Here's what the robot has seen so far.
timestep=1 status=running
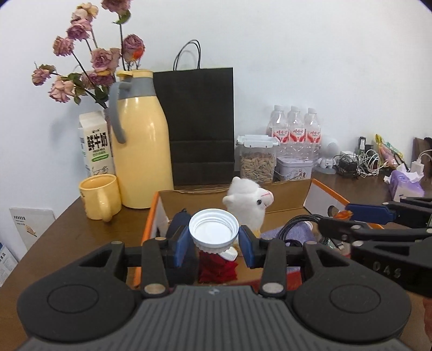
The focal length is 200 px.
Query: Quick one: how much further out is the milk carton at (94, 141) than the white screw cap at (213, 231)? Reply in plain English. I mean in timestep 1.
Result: Measured from the camera, the milk carton at (94, 141) sits behind the white screw cap at (213, 231) by 31.5 cm.
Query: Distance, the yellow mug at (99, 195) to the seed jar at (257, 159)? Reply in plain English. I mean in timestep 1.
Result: Measured point to point, the yellow mug at (99, 195) and the seed jar at (257, 159) are 40.5 cm apart.
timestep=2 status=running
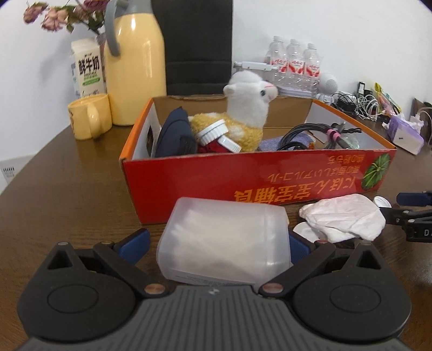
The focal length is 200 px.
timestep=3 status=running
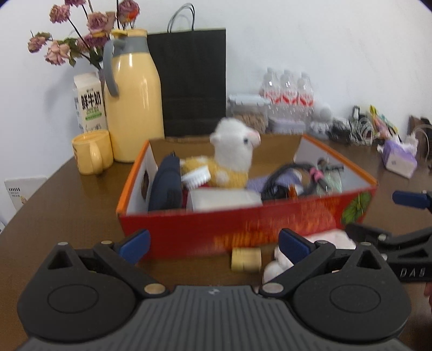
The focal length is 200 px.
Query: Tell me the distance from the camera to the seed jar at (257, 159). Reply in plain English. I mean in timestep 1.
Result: The seed jar at (257, 159) is at a depth of 54.8 cm.
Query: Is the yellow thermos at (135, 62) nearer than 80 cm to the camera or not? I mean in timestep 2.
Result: Yep
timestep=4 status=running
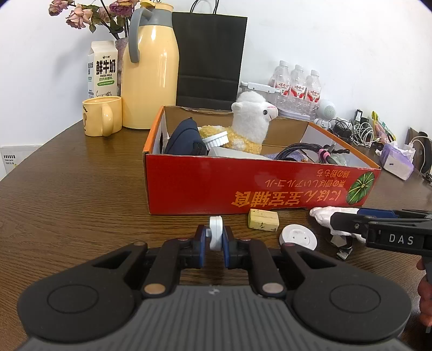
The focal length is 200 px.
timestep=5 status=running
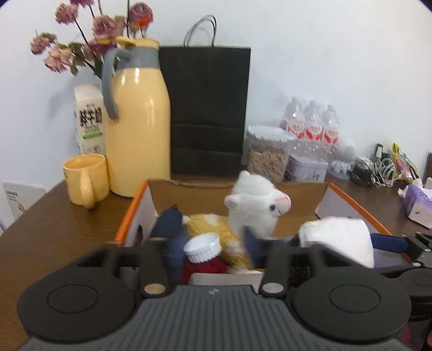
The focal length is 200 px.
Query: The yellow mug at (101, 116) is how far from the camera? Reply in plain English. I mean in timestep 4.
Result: The scene depth at the yellow mug at (101, 116) is 35.3 cm.
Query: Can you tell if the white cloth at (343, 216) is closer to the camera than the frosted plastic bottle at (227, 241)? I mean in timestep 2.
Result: Nope
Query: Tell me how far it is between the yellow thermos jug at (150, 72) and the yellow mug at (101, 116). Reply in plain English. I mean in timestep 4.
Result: In the real scene, the yellow thermos jug at (150, 72) and the yellow mug at (101, 116) are separated by 13.8 cm, point to point.
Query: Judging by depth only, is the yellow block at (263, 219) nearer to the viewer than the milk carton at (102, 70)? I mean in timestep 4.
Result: Yep
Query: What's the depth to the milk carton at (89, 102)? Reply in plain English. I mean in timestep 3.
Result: In camera coordinates, the milk carton at (89, 102) has a depth of 43.5 cm.
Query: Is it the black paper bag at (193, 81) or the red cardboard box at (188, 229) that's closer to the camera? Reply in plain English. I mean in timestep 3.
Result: The nearer to the camera, of the black paper bag at (193, 81) and the red cardboard box at (188, 229), is the red cardboard box.
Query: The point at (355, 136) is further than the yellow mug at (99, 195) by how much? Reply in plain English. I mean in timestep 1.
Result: How much farther the point at (355, 136) is than the yellow mug at (99, 195) from the camera: 31.8 cm.
